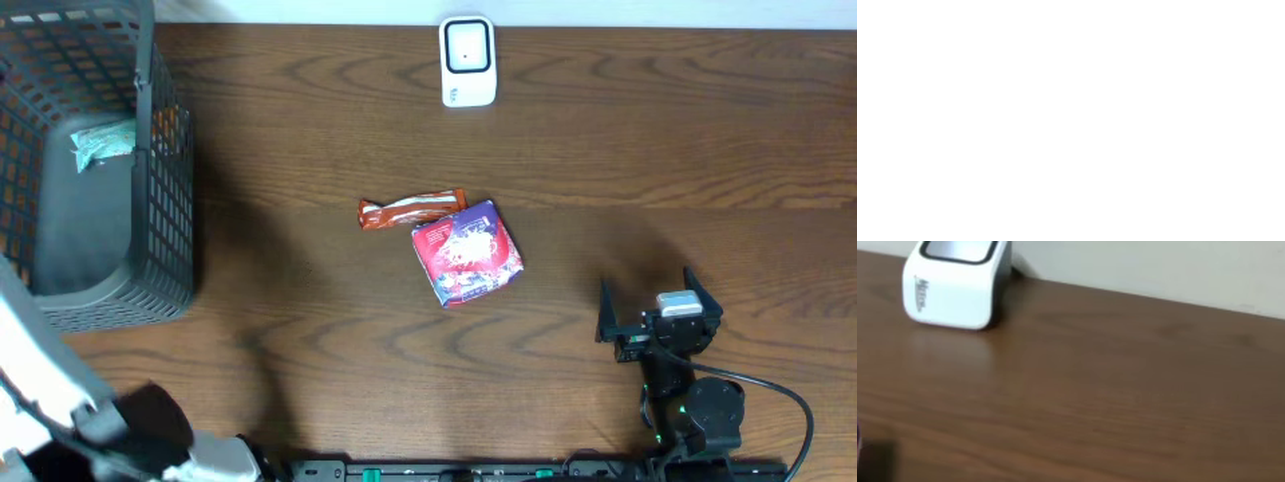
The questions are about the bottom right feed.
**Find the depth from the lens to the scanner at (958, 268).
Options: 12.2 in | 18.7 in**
18.7 in

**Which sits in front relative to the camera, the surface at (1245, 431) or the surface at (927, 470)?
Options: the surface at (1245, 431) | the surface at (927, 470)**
the surface at (927, 470)

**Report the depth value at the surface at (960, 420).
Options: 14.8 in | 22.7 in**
14.8 in

